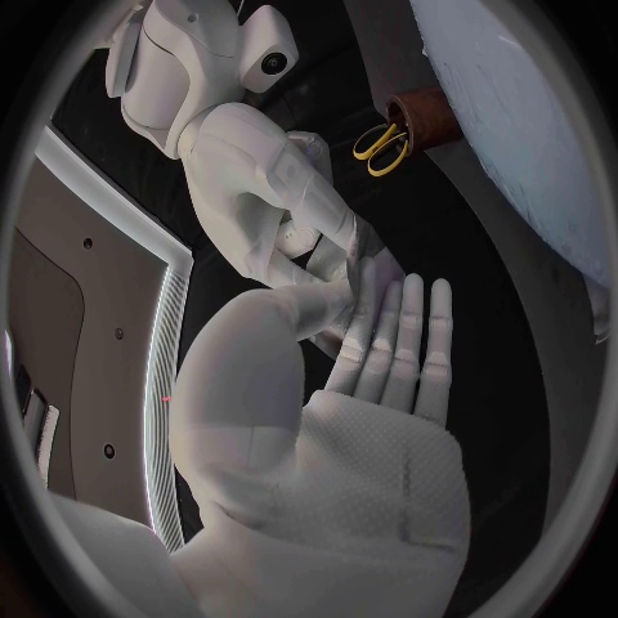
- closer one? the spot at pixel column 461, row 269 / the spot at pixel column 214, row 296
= spot at pixel column 461, row 269
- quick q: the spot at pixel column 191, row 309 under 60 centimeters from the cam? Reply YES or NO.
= NO.
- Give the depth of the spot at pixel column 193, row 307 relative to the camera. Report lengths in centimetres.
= 113.5
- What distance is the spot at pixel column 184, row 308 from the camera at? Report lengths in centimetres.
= 118.3
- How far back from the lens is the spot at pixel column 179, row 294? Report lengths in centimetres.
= 117.5
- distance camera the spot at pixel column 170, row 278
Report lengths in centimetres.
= 113.0
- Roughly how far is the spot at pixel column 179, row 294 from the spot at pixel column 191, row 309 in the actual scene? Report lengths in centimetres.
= 18.4
